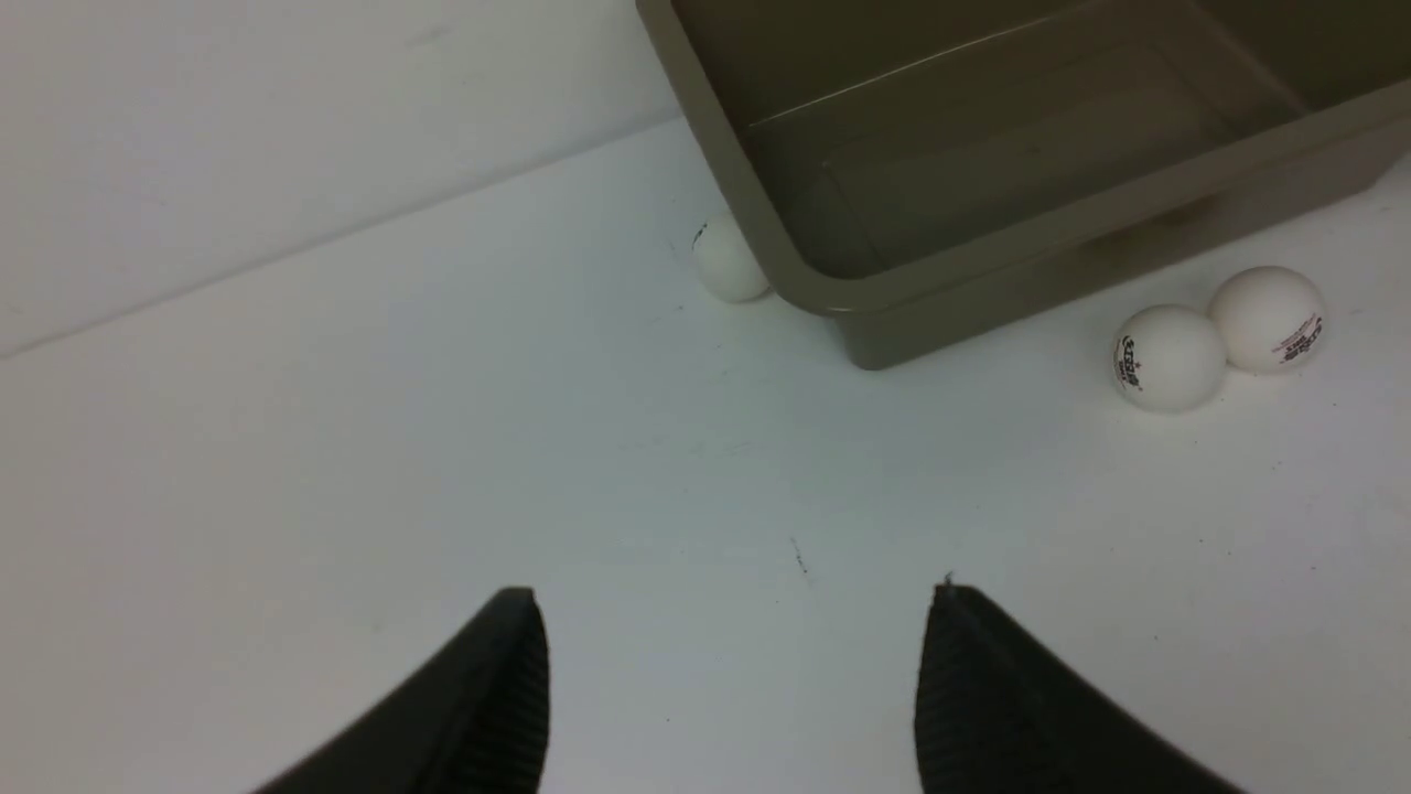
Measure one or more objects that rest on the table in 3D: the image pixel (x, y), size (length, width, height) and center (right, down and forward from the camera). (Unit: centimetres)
white ping pong ball: [1166, 358]; [3.6, 3.2, 3.9]; [17.4, -0.8, 38.2] cm
white ping pong ball: [1268, 319]; [3.6, 3.2, 3.9]; [21.3, -2.3, 38.4] cm

